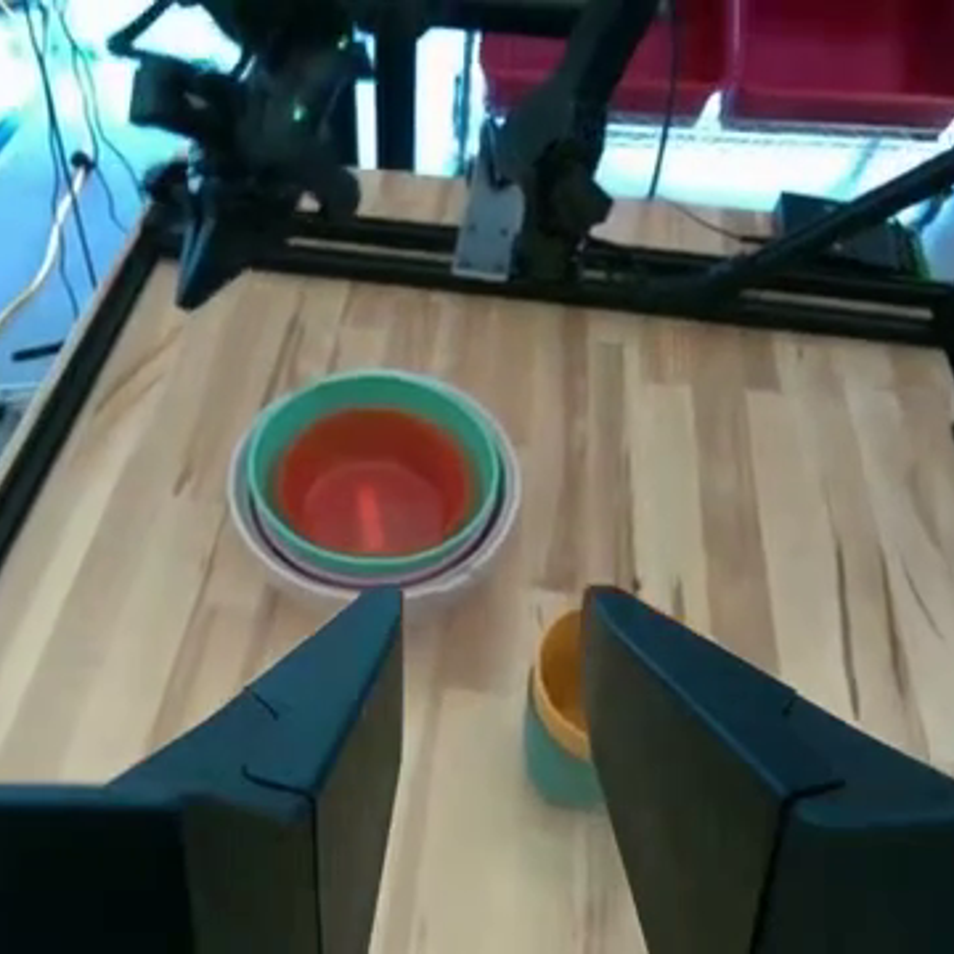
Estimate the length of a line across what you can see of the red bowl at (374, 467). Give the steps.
Actual span ~ 12.4 cm
Edges: (276, 482), (470, 482)
Span in the image = 470 - 276 = 194 px
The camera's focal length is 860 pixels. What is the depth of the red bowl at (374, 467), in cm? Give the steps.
Distance from the camera = focal length * actual span / span in the image = 860 * 12.4 / 194 = 55.0 cm
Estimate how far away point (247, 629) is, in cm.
57.3
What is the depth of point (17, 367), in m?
1.769
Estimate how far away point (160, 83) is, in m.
0.474
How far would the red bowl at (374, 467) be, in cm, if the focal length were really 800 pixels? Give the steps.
Distance from the camera = focal length * actual span / span in the image = 800 * 12.4 / 194 = 51.1 cm
